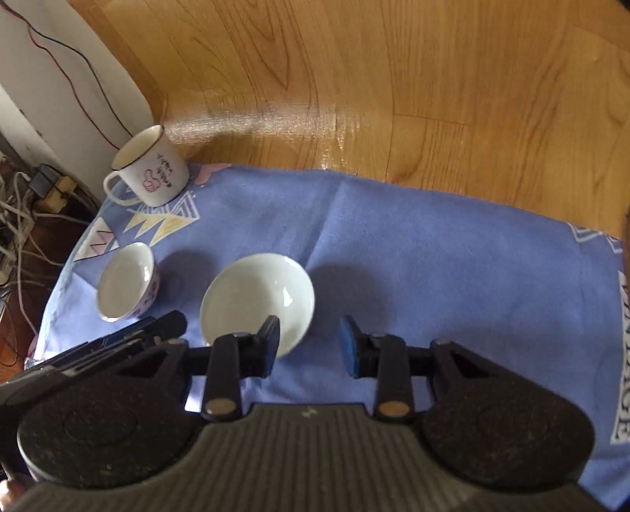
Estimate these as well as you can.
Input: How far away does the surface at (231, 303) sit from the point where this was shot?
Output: ~9.0 in
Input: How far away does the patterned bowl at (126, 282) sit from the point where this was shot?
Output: ~11.0 in
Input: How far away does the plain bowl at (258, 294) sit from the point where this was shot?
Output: ~9.2 in
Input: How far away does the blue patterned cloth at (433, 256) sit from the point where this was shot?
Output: ~9.3 in
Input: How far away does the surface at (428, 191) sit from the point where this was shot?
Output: ~11.0 in
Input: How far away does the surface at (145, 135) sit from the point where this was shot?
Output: ~13.7 in
